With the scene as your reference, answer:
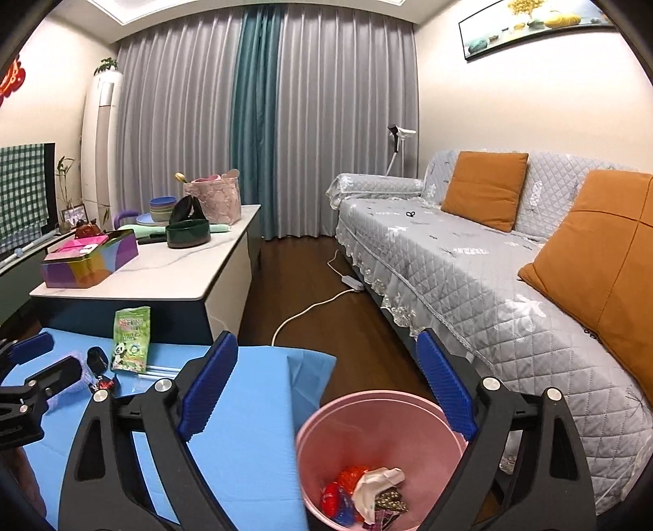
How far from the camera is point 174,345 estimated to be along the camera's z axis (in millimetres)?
397

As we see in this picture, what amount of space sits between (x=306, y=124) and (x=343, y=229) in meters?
1.101

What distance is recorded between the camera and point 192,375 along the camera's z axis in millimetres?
77

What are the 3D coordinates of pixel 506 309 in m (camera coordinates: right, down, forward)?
(0.330, 0.076, 0.369)

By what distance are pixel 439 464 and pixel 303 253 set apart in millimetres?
1713

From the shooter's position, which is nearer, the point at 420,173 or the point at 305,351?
the point at 305,351

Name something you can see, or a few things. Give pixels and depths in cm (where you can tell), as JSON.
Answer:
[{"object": "red wrapper", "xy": [105, 384]}, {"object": "white low table", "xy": [172, 266], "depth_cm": 50.8}, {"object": "green bowl", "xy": [189, 233], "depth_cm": 62.6}, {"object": "colourful box", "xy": [90, 262]}, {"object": "pink bin", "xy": [367, 417], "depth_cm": 37.2}, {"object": "grey sofa", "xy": [469, 278], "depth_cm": 48.3}]

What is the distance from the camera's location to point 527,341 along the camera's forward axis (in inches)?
12.06

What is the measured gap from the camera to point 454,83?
52.51 inches

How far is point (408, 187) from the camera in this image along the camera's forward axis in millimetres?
1754

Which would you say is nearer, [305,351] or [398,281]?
[305,351]

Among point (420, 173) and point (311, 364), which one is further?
point (420, 173)

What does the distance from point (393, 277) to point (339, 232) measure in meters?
0.886

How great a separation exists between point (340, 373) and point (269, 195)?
172.7 centimetres

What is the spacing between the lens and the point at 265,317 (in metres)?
1.073

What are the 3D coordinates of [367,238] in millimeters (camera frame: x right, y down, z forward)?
(186, -136, 1130)

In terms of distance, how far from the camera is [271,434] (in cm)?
25.9

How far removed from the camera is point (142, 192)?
1.827 meters
